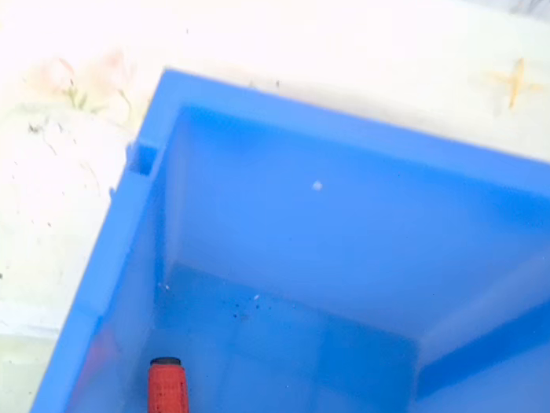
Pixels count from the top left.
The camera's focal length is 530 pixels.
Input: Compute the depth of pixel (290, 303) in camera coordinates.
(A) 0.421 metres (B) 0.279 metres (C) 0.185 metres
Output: B
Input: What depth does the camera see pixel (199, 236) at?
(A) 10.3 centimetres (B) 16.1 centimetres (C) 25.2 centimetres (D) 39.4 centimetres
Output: C
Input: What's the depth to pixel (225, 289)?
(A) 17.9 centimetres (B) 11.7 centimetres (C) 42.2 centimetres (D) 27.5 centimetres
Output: D
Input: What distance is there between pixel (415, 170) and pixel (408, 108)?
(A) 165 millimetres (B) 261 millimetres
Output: A
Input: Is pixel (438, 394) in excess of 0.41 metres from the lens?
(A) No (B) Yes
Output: A
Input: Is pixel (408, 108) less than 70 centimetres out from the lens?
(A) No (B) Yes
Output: B
